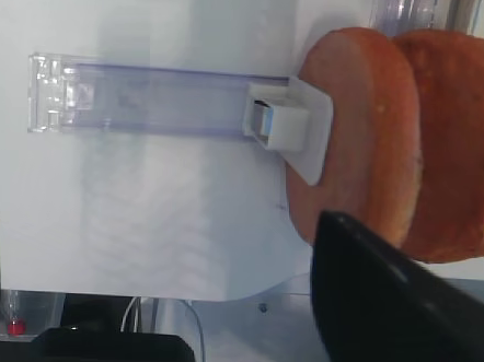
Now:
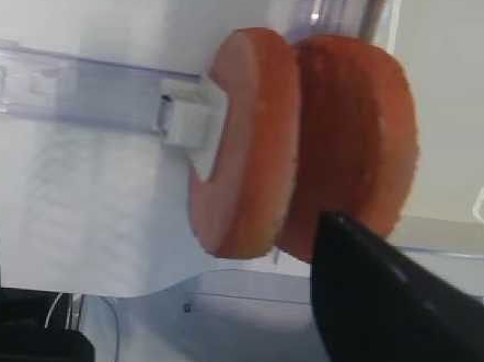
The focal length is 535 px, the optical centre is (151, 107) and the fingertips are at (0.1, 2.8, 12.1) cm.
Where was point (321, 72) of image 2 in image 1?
[425, 68]
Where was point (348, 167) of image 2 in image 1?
[468, 164]
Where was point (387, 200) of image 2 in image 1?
out of view
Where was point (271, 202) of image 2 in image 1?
[399, 205]
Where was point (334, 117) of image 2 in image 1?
[446, 114]
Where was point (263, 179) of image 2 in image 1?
[390, 182]
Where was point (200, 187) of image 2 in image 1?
[306, 191]
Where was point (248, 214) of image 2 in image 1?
[373, 218]
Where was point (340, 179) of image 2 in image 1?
[459, 177]
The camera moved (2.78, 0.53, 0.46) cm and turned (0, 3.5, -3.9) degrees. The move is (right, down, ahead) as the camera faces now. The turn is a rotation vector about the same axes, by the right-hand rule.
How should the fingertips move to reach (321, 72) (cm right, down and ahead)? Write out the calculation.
Same point in image 1: (425, 68)
Lens distortion: small
With the camera's turn undone = (425, 68) rotated by (0, -3.5, 3.9) degrees = (387, 86)
Disparity in x = 387 − 321 = 66 px
Pixels from centre = 387 − 151 = 236 px
Depth = (focal length × move right − pixels from centre × move ahead) ÷ disparity = (535 × 2.78 − 236 × 0.46) ÷ 66 = (1487.3 − 108.56) ÷ 66 = 1378.74 ÷ 66 = 20.9 cm
Right of the camera = (x − centre x) × depth ÷ focal length = (321 − 151) × 20.9 ÷ 535 = 6.6 cm
Down from the camera = (y − centre y) × depth ÷ focal length = (72 − 107) × 20.9 ÷ 535 = -1.4 cm
Offset = (right, down, depth) − fingertips = (6.6, -1.4, 20.9) − (0.1, 2.8, 12.1) = (6.5, -4.2, 8.8) cm
Would the fingertips close on that exact spot? no
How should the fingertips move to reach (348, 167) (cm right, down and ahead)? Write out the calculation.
Same point in image 1: (468, 164)
Lens distortion: small
With the camera's turn undone = (468, 164) rotated by (0, -3.5, 3.9) degrees = (421, 182)
Disparity in x = 421 − 348 = 73 px
Pixels from centre = 421 − 151 = 270 px
Depth = (focal length × move right − pixels from centre × move ahead) ÷ disparity = (535 × 2.78 − 270 × 0.46) ÷ 73 = (1487.3 − 124.2) ÷ 73 = 1363.1 ÷ 73 = 18.7 cm
Right of the camera = (x − centre x) × depth ÷ focal length = (348 − 151) × 18.7 ÷ 535 = 6.9 cm
Down from the camera = (y − centre y) × depth ÷ focal length = (167 − 107) × 18.7 ÷ 535 = 2.1 cm
Offset = (right, down, depth) − fingertips = (6.9, 2.1, 18.7) − (0.1, 2.8, 12.1) = (6.8, -0.7, 6.6) cm
Would the fingertips close on that exact spot? no
